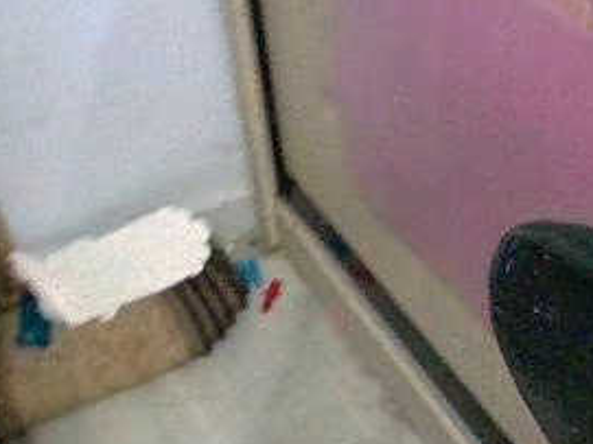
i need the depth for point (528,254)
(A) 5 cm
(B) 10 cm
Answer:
B
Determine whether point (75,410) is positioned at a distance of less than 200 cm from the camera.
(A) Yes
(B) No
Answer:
A
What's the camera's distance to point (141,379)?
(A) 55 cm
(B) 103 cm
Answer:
B
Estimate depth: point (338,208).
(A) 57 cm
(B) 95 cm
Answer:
B
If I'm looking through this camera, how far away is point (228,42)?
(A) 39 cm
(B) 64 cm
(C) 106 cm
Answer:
C
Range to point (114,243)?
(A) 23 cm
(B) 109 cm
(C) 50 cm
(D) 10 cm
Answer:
B
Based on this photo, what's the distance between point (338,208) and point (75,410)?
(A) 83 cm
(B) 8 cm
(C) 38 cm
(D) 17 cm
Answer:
C
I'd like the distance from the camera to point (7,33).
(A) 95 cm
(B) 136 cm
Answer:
A
